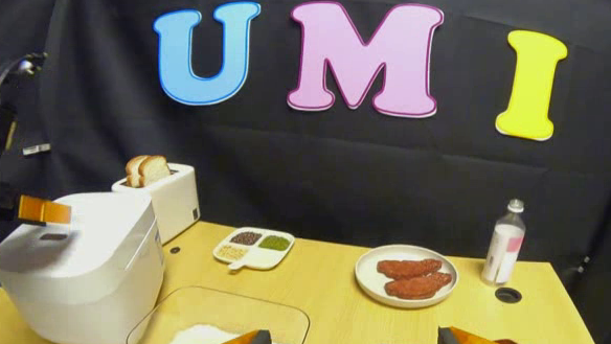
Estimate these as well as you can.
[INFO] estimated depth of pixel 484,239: 773 millimeters.
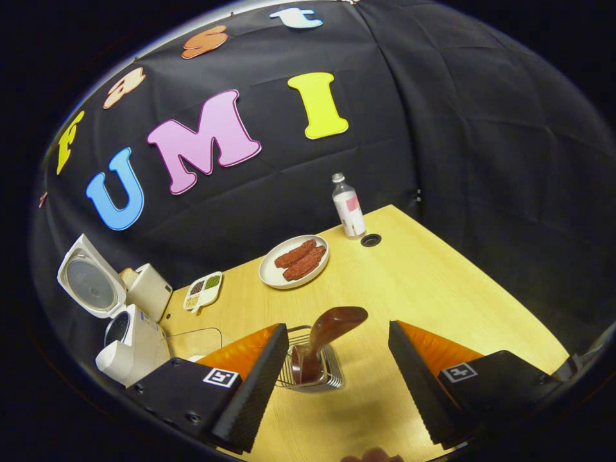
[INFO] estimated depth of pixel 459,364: 57 millimeters.
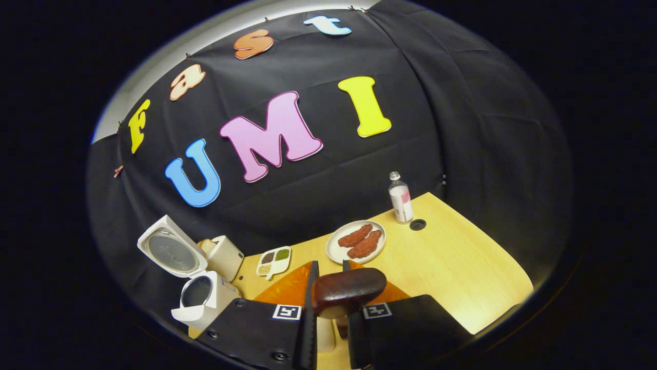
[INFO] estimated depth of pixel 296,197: 674 millimeters.
